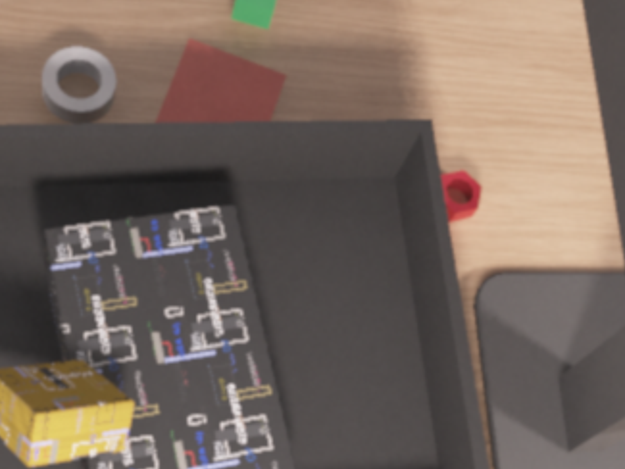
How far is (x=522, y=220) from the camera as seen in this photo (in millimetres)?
959

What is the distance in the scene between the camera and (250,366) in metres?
0.81

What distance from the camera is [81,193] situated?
0.90 meters

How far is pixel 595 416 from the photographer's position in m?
0.84

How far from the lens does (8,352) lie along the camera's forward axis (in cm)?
83.9
